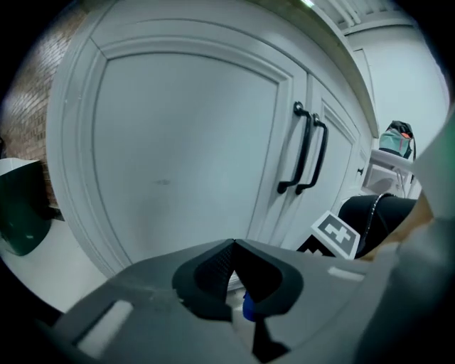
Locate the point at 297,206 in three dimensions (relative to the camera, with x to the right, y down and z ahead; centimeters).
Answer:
(11.4, 3.7, 16.7)

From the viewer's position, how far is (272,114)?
105mm

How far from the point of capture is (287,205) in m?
0.157

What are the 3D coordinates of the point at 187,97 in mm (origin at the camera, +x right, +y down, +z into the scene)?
(-39, -79, 76)

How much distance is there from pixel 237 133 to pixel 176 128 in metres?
0.059

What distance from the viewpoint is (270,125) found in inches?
4.28

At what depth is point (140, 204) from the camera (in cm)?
9.5

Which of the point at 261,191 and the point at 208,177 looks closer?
the point at 208,177

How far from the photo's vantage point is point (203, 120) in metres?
0.088

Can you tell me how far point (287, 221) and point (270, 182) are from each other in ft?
0.315

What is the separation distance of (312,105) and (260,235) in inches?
8.35

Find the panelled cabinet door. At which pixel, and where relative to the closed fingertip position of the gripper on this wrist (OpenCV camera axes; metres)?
[185,156], offset (-0.050, -0.080, -0.015)

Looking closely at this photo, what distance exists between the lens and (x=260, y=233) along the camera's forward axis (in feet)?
0.535

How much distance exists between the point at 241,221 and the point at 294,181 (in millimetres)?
88

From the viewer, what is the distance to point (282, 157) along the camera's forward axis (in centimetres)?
12.5

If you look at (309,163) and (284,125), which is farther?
(309,163)

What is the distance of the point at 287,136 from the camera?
11.6 centimetres

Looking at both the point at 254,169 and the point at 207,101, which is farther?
the point at 254,169
